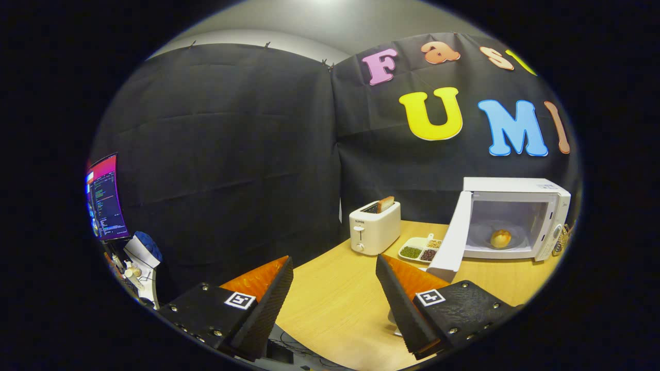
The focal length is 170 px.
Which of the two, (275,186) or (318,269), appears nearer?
(318,269)

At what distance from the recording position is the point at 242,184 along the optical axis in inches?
24.99

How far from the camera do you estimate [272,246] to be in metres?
0.74

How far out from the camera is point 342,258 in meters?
0.52

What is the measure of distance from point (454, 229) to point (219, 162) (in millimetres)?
762

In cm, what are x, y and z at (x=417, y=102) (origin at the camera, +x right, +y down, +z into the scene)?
(41.4, -51.5, 65.3)

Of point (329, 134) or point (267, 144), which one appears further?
point (329, 134)

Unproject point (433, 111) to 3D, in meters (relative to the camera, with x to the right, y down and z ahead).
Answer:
(0.472, -0.444, 0.613)

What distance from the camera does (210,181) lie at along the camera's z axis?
542 millimetres

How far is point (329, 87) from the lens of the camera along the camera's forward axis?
895 millimetres

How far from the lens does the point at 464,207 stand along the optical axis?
0.25 meters

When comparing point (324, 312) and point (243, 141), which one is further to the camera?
point (243, 141)

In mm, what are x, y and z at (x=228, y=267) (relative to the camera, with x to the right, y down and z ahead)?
(-478, 389, 582)

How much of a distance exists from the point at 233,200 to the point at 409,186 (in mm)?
810

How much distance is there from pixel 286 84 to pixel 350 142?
1.789 ft

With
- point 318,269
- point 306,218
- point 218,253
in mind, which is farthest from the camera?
point 306,218

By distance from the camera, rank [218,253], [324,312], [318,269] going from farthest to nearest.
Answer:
[218,253] > [318,269] > [324,312]

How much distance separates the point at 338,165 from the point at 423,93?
683 millimetres

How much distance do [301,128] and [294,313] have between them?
875mm

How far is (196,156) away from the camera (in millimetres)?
488

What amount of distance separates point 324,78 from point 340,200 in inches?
37.51

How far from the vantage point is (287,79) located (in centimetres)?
70.6

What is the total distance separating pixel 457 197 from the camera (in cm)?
62.5
